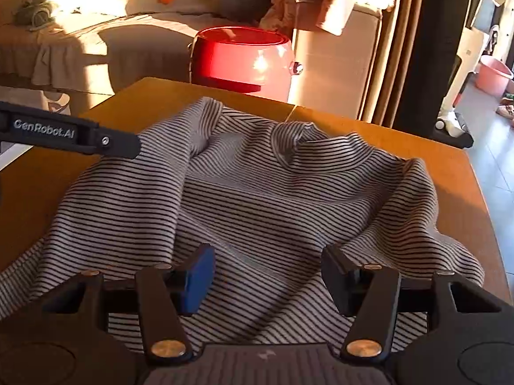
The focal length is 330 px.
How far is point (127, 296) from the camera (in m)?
0.084
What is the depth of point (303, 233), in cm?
24.6
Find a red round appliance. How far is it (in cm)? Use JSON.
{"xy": [241, 59], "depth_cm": 68.7}
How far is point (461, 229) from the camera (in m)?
0.298
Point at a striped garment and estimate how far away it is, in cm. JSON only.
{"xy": [209, 187], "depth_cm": 27.9}
